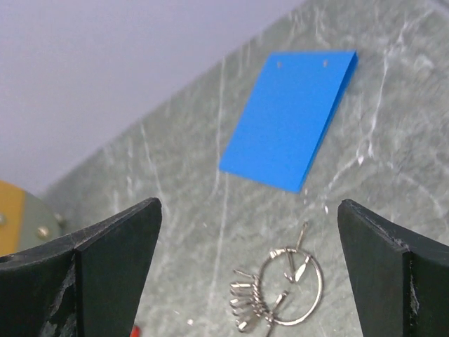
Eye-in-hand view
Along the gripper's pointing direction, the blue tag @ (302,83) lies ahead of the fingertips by 0.322 m.
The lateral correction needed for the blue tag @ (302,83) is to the right.
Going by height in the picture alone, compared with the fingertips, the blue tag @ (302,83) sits higher.
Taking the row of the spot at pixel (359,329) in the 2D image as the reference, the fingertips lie above it.
